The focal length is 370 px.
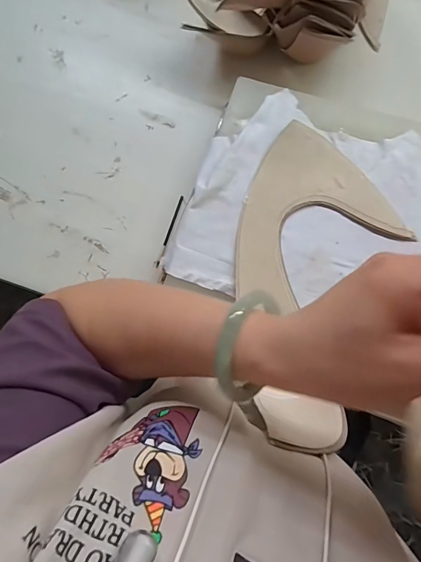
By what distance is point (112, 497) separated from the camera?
0.193 metres

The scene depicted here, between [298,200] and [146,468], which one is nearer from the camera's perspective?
[146,468]

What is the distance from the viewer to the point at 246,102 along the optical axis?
1.383 ft

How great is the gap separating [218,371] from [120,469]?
0.073 meters

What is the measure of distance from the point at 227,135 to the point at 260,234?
0.404 feet

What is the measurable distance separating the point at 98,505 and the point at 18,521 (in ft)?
0.111

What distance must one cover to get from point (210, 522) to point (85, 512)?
6.2cm

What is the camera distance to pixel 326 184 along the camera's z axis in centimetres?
39.4

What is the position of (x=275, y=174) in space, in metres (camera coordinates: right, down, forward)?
(0.073, -0.120, 0.402)

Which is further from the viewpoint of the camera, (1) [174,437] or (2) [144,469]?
(1) [174,437]

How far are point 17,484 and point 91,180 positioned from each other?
37.9 centimetres

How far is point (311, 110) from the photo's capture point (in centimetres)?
41.8

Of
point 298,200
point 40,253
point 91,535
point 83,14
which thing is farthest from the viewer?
point 83,14

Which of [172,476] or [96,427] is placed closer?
[172,476]

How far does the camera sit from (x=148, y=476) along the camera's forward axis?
0.209 metres

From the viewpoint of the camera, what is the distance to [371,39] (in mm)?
474

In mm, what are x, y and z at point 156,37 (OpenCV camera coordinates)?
(-73, -337, 499)

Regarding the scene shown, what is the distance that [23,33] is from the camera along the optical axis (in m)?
0.517

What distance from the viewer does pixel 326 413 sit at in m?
0.324

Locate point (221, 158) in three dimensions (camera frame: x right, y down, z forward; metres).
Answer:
(0.013, -0.139, 0.407)

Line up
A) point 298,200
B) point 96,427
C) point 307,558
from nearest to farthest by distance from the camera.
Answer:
point 307,558
point 96,427
point 298,200

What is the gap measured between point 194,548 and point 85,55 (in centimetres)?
56.1

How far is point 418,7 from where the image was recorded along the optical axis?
0.476m
